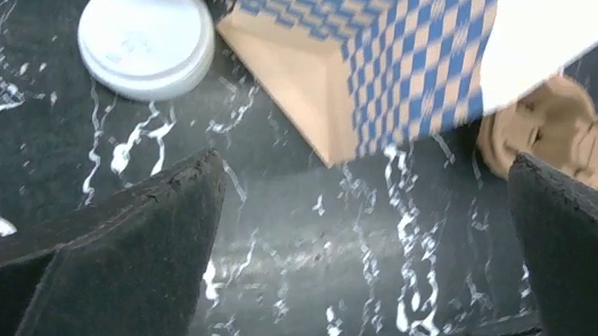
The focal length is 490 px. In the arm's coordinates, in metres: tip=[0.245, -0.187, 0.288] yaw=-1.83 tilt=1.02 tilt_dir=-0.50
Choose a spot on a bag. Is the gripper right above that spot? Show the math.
Bag: pixel (412, 11)
Where the gripper would land: (246, 154)
Error right in the picture ≈ 0.054 m
Error up in the picture ≈ 0.071 m
Picture right, in the arm's axes = (cos(yaw), sin(yaw)) = (cos(-1.83), sin(-1.83)) = (-0.256, -0.967)
Picture up, in the arm's axes = (-sin(yaw), cos(yaw)) = (0.967, -0.256)
Move = error right × picture right + error up × picture up = 0.054 × (-0.256, -0.967) + 0.071 × (0.967, -0.256) = (0.055, -0.070) m
New position = tip + move = (0.245, -0.187) + (0.055, -0.070) = (0.300, -0.257) m
Distance to move = √(0.055² + (-0.070)²) = 0.089 m
Lined up (within 0.02 m)? 0.089 ≥ 0.02, so no
